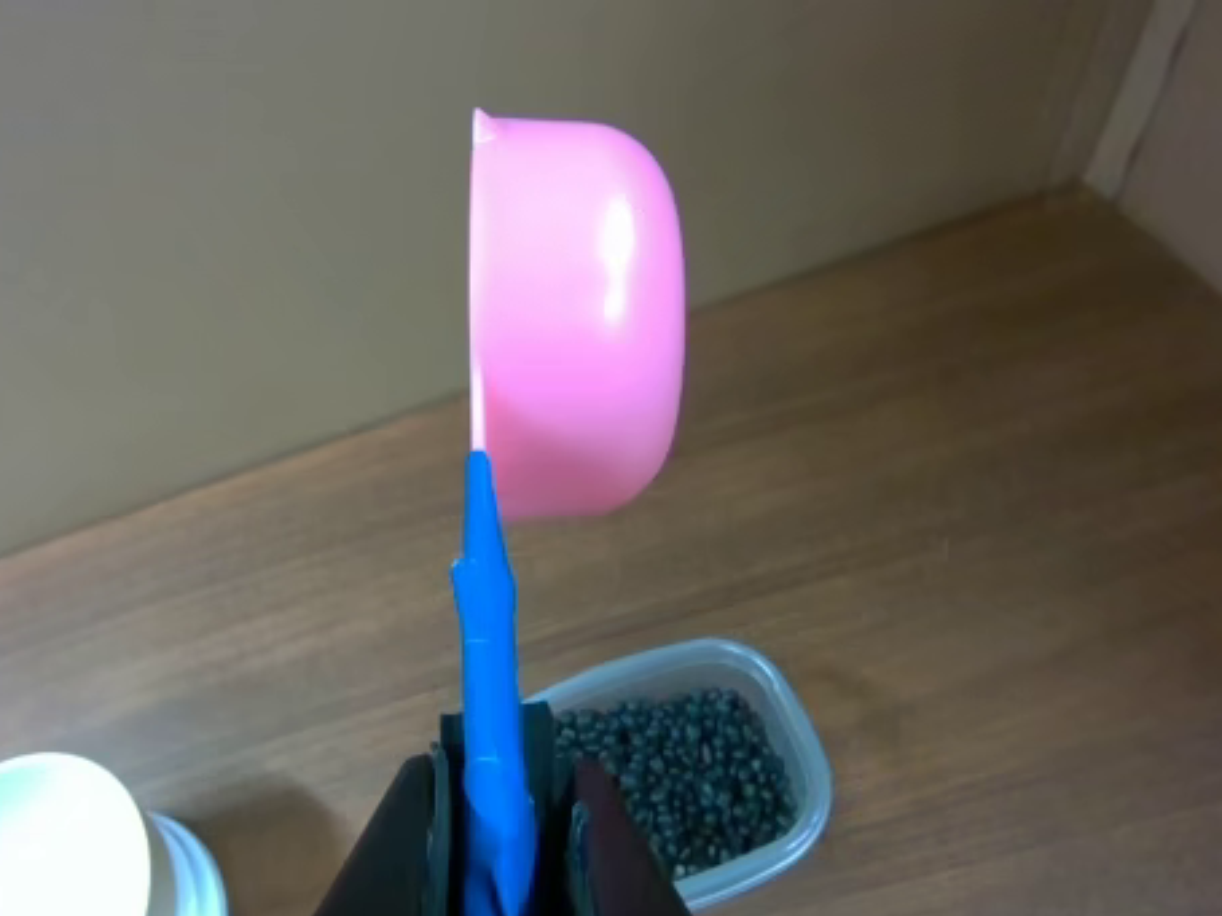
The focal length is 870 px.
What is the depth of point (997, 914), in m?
0.421
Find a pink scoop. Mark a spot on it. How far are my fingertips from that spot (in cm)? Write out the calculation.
Where the fingertips would meet: pixel (507, 802), depth ~ 9.5 cm
Pink scoop: pixel (576, 224), depth ~ 13.7 cm
Forward = object depth - fingertip depth = 13.7 - 9.5 = 4.2 cm
Right of the fingertips ~ 1.1 cm
Down from the fingertips ~ -7.5 cm
Total distance = sqrt(forward**2 + right**2 + down**2) = sqrt(4.2**2 + 1.1**2 + (-7.5)**2) = 8.7 cm
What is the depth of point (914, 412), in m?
0.596
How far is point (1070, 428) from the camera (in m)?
0.564
